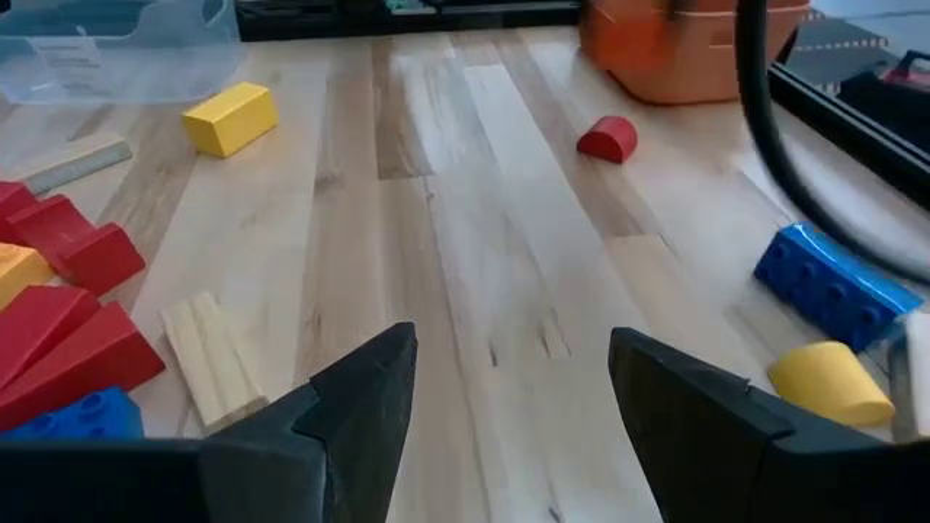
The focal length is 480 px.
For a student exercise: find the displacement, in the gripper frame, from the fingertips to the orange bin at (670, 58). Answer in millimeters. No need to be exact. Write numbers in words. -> one hundred forty-eight millimetres to the right; seventy-eight millimetres up; three hundred sixteen millimetres forward
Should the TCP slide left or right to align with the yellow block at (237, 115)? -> left
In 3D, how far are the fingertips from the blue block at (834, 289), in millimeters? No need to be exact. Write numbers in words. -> two hundred four millimetres
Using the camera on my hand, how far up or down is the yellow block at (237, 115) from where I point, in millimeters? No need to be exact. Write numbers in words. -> thirty-seven millimetres up
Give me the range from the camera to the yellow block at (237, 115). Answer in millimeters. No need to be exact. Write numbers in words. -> three hundred forty-five millimetres
